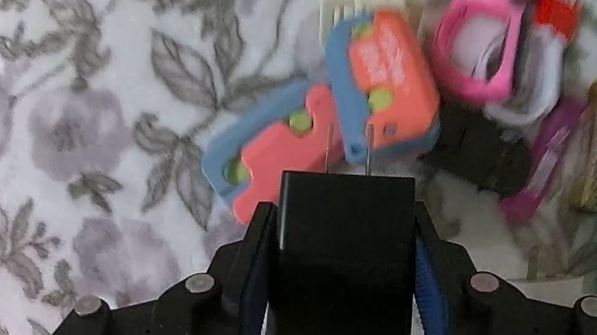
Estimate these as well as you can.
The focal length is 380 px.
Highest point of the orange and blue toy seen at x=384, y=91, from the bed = 0.05 meters
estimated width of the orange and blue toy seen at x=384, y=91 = 0.04 meters
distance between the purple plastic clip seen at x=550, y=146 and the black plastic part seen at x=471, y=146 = 0.06 meters
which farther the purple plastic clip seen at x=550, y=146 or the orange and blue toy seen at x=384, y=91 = The purple plastic clip
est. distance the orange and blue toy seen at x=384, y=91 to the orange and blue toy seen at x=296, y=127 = 0.05 meters
